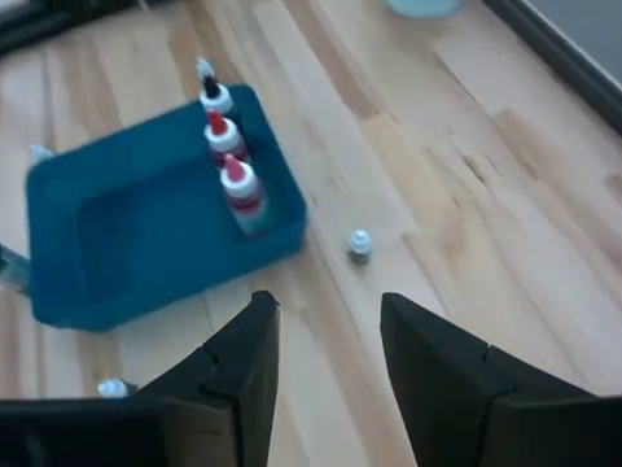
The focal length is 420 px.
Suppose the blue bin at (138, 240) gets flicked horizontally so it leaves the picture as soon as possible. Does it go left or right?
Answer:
left
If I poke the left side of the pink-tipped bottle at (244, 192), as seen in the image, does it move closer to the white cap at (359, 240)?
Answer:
yes
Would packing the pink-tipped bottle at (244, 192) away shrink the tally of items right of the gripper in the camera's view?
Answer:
no
